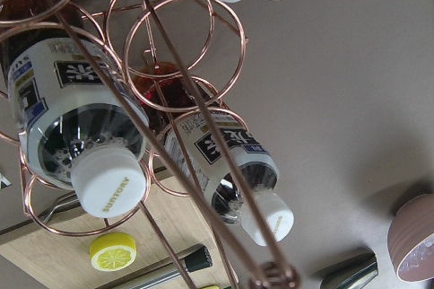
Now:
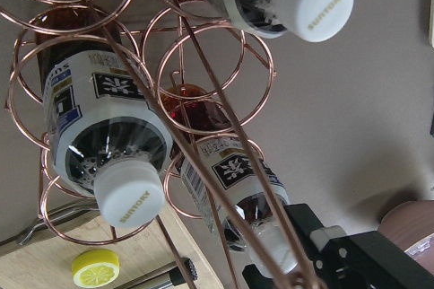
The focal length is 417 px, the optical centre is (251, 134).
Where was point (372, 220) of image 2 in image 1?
[387, 213]
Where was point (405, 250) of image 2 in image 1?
[420, 242]
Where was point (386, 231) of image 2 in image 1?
[401, 223]
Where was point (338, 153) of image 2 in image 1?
[354, 141]
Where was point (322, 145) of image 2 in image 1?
[338, 133]
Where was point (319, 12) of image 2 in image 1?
moved
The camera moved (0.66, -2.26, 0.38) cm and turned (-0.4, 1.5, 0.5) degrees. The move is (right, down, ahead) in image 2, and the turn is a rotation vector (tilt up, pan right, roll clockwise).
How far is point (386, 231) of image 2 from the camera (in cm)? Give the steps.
Same point in image 1: (401, 223)
Lens distortion: small
Without the rotation = (401, 223) rotated by (0.4, -1.5, -0.5) degrees = (389, 218)
Disparity in y = 218 − 231 = -13 px
Pixels from centre = 218 − 134 = 84 px
Depth = (focal length × move down − pixels from centre × move ahead) / disparity = (417 × (-2.26) − 84 × 0.38) / (-13) = (-942.42 − 31.92) / (-13) = -974.34 / (-13) = 74.9 cm
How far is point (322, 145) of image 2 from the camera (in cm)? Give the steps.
Same point in image 1: (338, 133)
Lens distortion: small
Without the rotation = (338, 133) rotated by (0.4, -1.5, -0.5) degrees = (327, 129)
Disparity in y = 129 − 145 = -16 px
Pixels from centre = 129 − 134 = -5 px
Depth = (focal length × move down − pixels from centre × move ahead) / disparity = (417 × (-2.26) − (-5) × 0.38) / (-16) = (-942.42 − (-1.9)) / (-16) = -940.52 / (-16) = 58.8 cm
